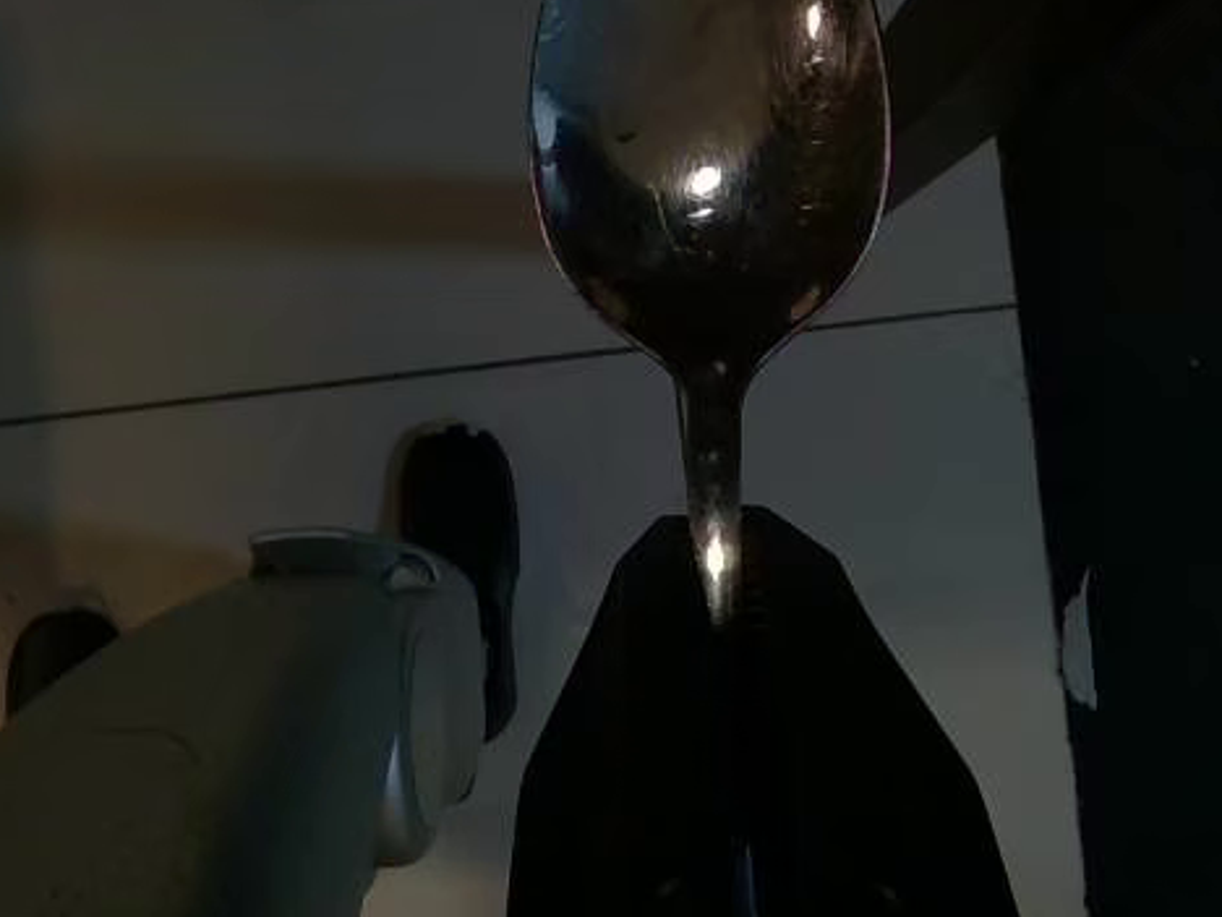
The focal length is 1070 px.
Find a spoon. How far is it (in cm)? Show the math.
Location: (708, 103)
Endpoints: (539, 216), (881, 216)
Apparent span = 881 - 539 = 342 px
Actual span ≈ 3.5 cm
Depth = focal length * actual span / apparent span = 1070 * 3.5 / 342 = 11.0 cm
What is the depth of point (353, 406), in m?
0.650
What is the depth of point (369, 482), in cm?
64.9
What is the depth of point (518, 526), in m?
0.651
